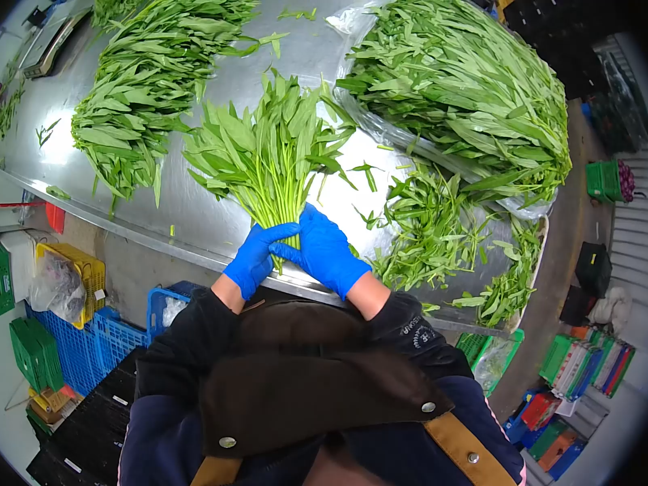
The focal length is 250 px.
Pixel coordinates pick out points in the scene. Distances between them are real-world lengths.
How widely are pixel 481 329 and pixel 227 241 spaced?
0.669 metres

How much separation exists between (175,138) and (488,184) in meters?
0.661

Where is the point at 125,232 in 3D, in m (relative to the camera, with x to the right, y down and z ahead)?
(-0.425, -0.022, 0.411)

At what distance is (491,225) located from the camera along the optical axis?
0.560m

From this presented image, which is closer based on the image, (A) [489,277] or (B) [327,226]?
(B) [327,226]

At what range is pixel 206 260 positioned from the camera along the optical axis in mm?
449

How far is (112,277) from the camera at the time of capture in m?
1.170

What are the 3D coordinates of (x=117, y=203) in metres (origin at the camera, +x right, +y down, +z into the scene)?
(-0.505, -0.097, 0.447)

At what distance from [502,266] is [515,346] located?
129.8cm

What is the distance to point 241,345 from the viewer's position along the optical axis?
0.347 m

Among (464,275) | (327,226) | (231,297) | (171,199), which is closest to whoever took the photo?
(231,297)

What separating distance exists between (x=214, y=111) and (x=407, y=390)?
57.8 cm

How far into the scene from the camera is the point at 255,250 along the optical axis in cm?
36.4

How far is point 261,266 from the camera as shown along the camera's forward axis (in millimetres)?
380

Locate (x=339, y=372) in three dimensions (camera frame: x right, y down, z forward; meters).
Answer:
(0.016, 0.130, 0.226)

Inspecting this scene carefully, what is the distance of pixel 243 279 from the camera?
0.356 meters

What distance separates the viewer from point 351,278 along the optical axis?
1.110 ft

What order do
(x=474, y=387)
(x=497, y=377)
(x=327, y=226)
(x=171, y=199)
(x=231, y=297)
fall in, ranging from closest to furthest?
(x=474, y=387)
(x=231, y=297)
(x=327, y=226)
(x=171, y=199)
(x=497, y=377)

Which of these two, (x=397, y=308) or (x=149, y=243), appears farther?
(x=149, y=243)

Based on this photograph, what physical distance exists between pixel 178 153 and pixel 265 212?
257 millimetres

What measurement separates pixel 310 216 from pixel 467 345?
61.85 inches

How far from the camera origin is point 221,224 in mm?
468

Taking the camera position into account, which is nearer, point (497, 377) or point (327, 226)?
point (327, 226)
